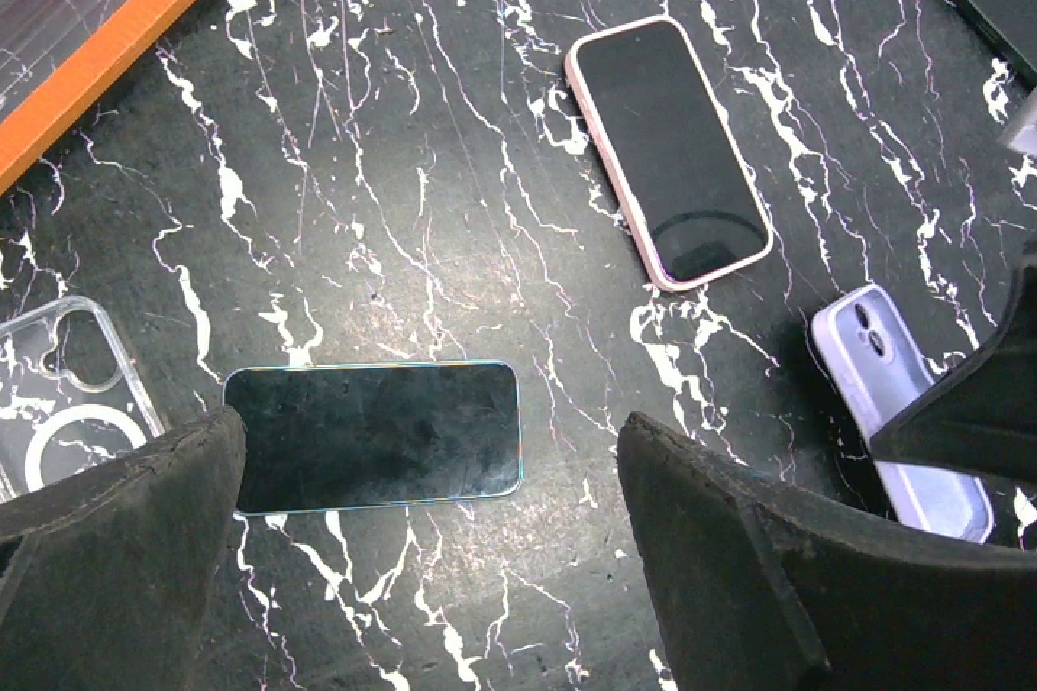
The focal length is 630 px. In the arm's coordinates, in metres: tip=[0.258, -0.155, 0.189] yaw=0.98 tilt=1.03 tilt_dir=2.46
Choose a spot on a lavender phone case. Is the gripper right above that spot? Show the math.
Lavender phone case: at (862, 336)
Where the gripper would land: (383, 434)
Gap right in the picture: about 0.259 m
Gap up in the picture: about 0.053 m
Picture right, in the arm's axes = (cos(yaw), sin(yaw)) = (cos(0.98), sin(0.98)) = (0.557, 0.830)
Picture up, in the arm's axes = (-sin(yaw), cos(yaw)) = (-0.830, 0.557)
Move = gap right * picture right + gap up * picture up = 0.259 * (0.557, 0.830) + 0.053 * (-0.830, 0.557) = (0.100, 0.244) m
Goal = tip + move = (0.258, -0.155) + (0.100, 0.244) = (0.358, 0.089) m
Distance to move = sqrt(0.100^2 + 0.244^2) = 0.264 m
Lined up (within 0.02 m)? 0.264 >= 0.02, so no
